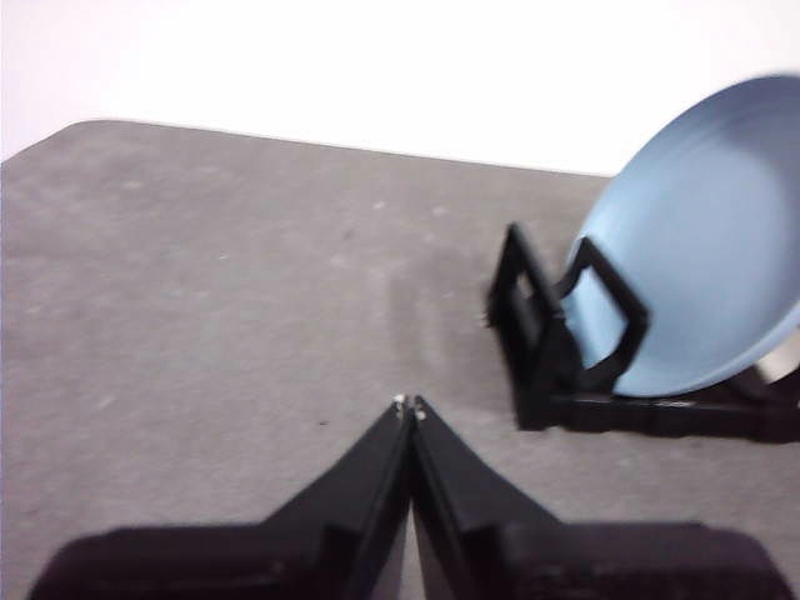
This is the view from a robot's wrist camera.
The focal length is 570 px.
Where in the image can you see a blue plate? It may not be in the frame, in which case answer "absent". (700, 276)
